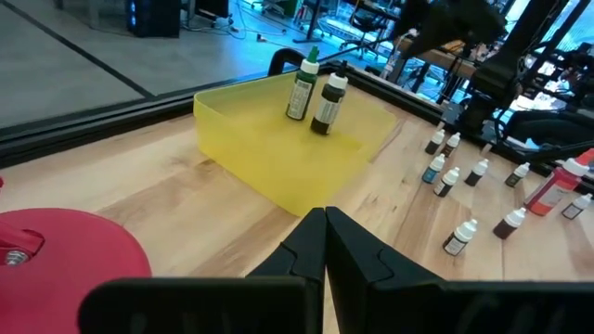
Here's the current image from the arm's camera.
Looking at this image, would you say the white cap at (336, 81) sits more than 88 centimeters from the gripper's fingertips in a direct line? Nope
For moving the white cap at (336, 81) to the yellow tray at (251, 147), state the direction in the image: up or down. Down
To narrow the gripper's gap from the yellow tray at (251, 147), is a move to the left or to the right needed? Left
